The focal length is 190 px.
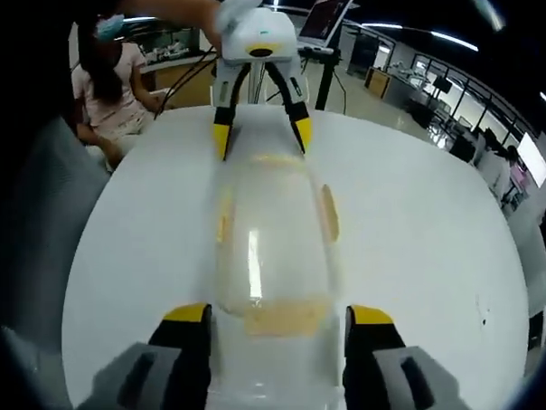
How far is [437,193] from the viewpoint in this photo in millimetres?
275

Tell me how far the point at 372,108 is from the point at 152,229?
3.655 m

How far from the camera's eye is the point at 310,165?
0.260m

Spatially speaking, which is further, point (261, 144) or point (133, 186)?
point (261, 144)

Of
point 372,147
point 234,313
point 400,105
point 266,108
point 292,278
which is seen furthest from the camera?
point 400,105

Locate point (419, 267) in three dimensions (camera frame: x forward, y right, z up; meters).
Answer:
(0.172, 0.179, -0.073)

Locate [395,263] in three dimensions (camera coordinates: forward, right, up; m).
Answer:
(0.174, 0.137, -0.064)

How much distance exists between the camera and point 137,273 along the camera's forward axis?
14.1 centimetres

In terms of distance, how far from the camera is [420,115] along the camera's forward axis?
9.592ft

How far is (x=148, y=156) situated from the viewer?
0.249m

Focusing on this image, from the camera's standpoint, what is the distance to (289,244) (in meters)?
0.178

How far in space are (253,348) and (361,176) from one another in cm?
25.7

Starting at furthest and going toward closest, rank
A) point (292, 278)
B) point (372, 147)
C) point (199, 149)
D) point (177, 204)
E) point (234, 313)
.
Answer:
1. point (372, 147)
2. point (199, 149)
3. point (177, 204)
4. point (292, 278)
5. point (234, 313)

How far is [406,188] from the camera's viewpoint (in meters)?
0.261

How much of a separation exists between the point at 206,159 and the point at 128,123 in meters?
0.760

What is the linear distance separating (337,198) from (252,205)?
104 mm

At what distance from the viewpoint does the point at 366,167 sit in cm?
27.7

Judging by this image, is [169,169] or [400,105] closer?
[169,169]

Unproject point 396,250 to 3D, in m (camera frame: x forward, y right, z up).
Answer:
(0.186, 0.145, -0.051)

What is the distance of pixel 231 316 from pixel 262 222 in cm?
9.6

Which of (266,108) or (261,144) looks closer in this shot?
(261,144)

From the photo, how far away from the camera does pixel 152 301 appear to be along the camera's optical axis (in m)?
0.128

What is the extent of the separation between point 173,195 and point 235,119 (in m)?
0.206
